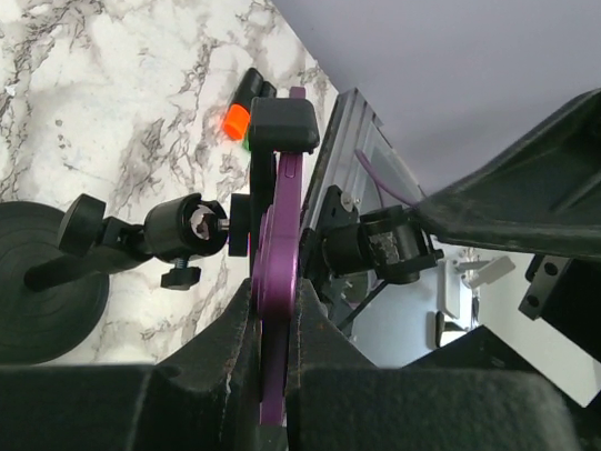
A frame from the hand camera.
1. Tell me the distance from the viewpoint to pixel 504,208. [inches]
~4.5 inches
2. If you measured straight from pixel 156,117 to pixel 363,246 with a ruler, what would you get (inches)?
~10.8 inches
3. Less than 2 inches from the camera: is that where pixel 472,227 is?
no
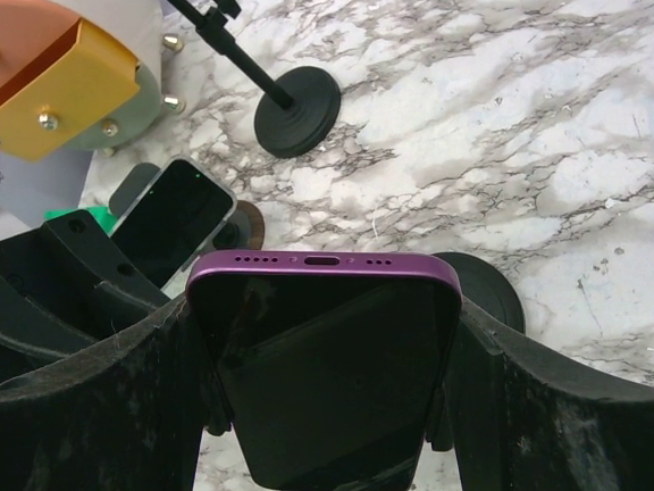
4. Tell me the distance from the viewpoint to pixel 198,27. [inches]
~15.8 inches
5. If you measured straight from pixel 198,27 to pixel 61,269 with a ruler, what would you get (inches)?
~11.2 inches
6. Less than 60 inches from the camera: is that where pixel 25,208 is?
yes
